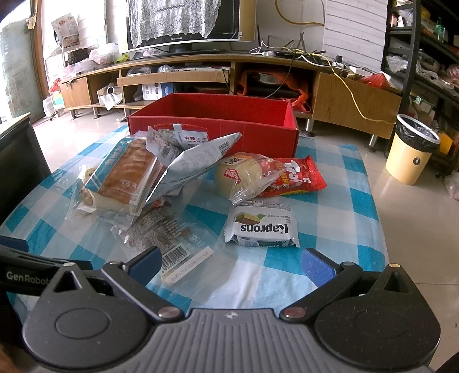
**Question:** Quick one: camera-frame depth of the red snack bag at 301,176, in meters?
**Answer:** The red snack bag at 301,176 sits about 0.302 meters away.

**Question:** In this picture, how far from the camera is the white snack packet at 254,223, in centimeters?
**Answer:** Looks like 23.3 centimeters.

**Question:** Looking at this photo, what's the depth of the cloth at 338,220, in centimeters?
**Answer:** 25.9 centimeters or so.

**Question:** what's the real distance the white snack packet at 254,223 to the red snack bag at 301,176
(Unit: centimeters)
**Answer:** It comes to 12.1 centimeters.

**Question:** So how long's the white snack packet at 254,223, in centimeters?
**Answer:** I'd say 8.1 centimeters.

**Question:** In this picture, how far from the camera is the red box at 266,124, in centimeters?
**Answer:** Approximately 29.4 centimeters.

